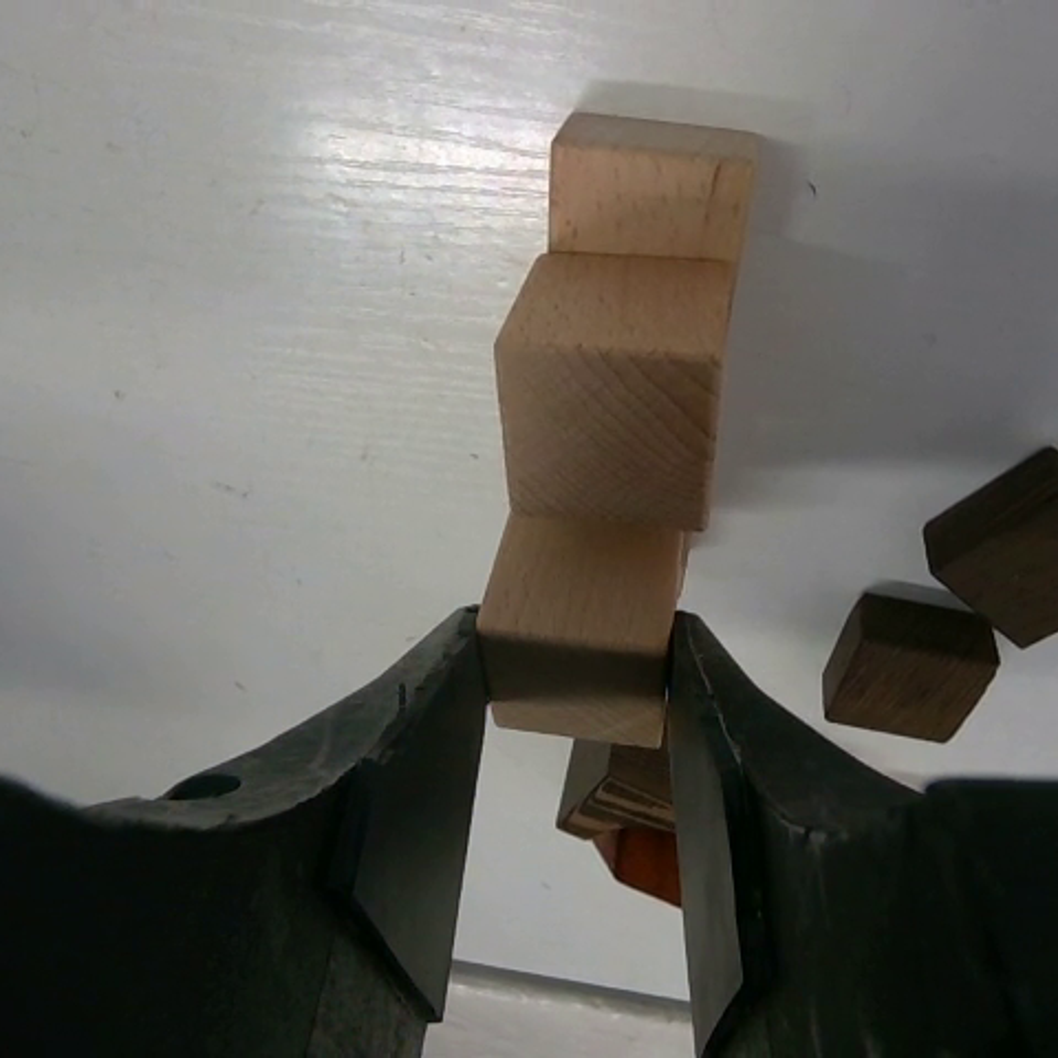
In the picture, does the path from the small tan block near column 651, row 188 to the longer tan block near column 607, row 351 go down or up?
down
Is a gripper opening of 2 in wide enough to fit around the longer tan block near column 607, row 351? Yes or no?
yes
Robot gripper fingers open to 0.3 in: is the small tan block near column 651, row 188 too wide to fit between them? Yes or no?
yes
